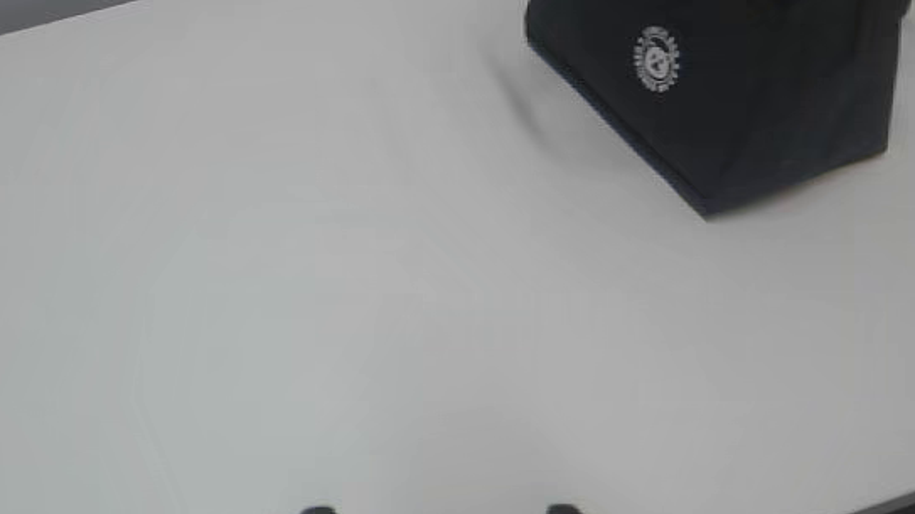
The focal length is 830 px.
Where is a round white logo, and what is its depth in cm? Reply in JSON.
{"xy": [656, 54], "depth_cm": 45.6}
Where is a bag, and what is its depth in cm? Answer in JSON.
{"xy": [747, 80], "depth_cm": 40.2}
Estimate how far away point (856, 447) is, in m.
0.371
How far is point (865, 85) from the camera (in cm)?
40.3
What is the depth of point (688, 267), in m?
0.444
